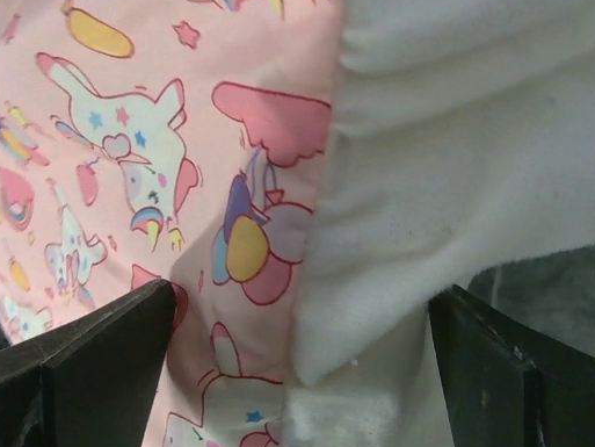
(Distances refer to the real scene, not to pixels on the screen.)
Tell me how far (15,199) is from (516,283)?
0.725 feet

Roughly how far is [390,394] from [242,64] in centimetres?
8.6

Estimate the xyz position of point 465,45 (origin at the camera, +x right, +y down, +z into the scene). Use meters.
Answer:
(0.034, -0.036, 0.101)

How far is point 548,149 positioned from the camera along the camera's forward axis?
0.113 meters

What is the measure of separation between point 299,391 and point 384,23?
0.085 metres

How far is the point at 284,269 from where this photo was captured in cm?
11.4

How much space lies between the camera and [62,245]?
0.198 m

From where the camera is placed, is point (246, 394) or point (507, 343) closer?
point (507, 343)

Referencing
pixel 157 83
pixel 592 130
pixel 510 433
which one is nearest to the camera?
pixel 510 433

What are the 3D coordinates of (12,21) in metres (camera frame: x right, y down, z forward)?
(-0.102, -0.072, 0.183)

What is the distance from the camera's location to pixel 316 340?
11.5 centimetres

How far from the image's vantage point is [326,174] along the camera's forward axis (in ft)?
0.353

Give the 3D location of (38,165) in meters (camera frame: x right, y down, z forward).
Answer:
(-0.100, -0.022, 0.199)

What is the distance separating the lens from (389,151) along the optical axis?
108mm

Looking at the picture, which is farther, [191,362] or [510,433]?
[191,362]

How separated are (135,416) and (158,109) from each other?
0.077 meters

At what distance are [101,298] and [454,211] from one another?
4.90 inches

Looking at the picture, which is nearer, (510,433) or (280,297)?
(510,433)

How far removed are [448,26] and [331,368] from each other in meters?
0.078

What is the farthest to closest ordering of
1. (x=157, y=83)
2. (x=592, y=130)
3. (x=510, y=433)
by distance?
(x=157, y=83)
(x=592, y=130)
(x=510, y=433)

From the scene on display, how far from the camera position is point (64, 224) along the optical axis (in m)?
0.193

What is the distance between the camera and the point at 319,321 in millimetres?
114

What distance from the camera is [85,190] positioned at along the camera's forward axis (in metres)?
0.175
